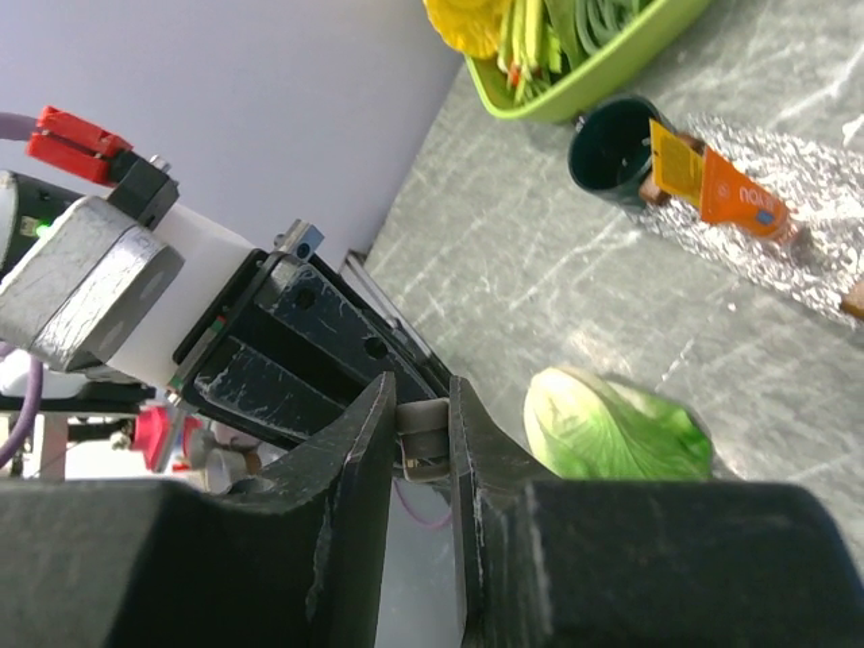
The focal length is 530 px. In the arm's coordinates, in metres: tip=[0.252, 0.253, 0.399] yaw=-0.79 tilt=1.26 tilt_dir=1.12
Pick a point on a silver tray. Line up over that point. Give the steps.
Silver tray: pixel (810, 251)
Where the gripper would land: (800, 429)
Offset right in the image ≈ 0.026 m
Offset up in the image ≈ 0.137 m
Image right, in the arm's axes = (cos(yaw), sin(yaw)) = (cos(-0.79), sin(-0.79)) = (0.704, -0.710)
Image up, in the arm's axes = (-sin(yaw), cos(yaw)) = (0.710, 0.704)
Move = offset right × image right + offset up × image up = 0.026 × (0.704, -0.710) + 0.137 × (0.710, 0.704) = (0.116, 0.078) m
Target = tip + move = (0.252, 0.253) + (0.116, 0.078) = (0.368, 0.331) m
Length of the move = √(0.116² + 0.078²) = 0.140 m
Lined up already (within 0.02 m)? 0.140 ≥ 0.02, so no
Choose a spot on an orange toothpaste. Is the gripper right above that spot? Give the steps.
Orange toothpaste: pixel (722, 199)
Where the gripper would land: (800, 429)
Offset right in the image ≈ 0.011 m (as if seen from straight overhead; perspective puts the point's pixel left of the landing spot)
Offset up in the image ≈ 0.139 m
Image right, in the arm's axes = (cos(yaw), sin(yaw)) = (cos(-0.79), sin(-0.79)) = (0.704, -0.710)
Image up, in the arm's axes = (-sin(yaw), cos(yaw)) = (0.710, 0.704)
Move = offset right × image right + offset up × image up = 0.011 × (0.704, -0.710) + 0.139 × (0.710, 0.704) = (0.106, 0.090) m
Target = tip + move = (0.252, 0.253) + (0.106, 0.090) = (0.358, 0.343) m
Length of the move = √(0.106² + 0.090²) = 0.139 m
Lined up (within 0.02 m)? 0.139 ≥ 0.02, so no
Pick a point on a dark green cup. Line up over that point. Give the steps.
Dark green cup: pixel (614, 146)
Where the gripper would land: (800, 429)
Offset right in the image ≈ -0.108 m
Offset up in the image ≈ 0.272 m
Image right, in the arm's axes = (cos(yaw), sin(yaw)) = (cos(-0.79), sin(-0.79)) = (0.704, -0.710)
Image up, in the arm's axes = (-sin(yaw), cos(yaw)) = (0.710, 0.704)
Move = offset right × image right + offset up × image up = -0.108 × (0.704, -0.710) + 0.272 × (0.710, 0.704) = (0.117, 0.268) m
Target = tip + move = (0.252, 0.253) + (0.117, 0.268) = (0.369, 0.521) m
Length of the move = √(0.117² + 0.268²) = 0.292 m
Lined up already (within 0.02 m)? 0.292 ≥ 0.02, so no
